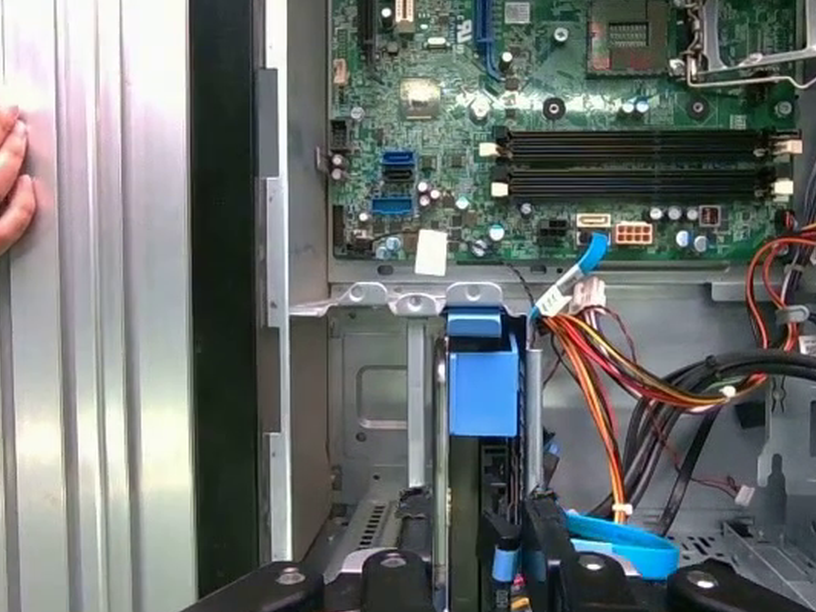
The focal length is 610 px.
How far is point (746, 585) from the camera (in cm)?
10.4
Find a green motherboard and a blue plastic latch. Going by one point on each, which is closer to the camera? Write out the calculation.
Green motherboard: at (542, 39), depth ≈ 32.2 cm
Blue plastic latch: at (654, 556), depth ≈ 16.5 cm
Comparison: 16.5 < 32.2
Answer: blue plastic latch
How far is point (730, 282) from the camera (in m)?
0.326
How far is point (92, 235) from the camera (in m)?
0.359
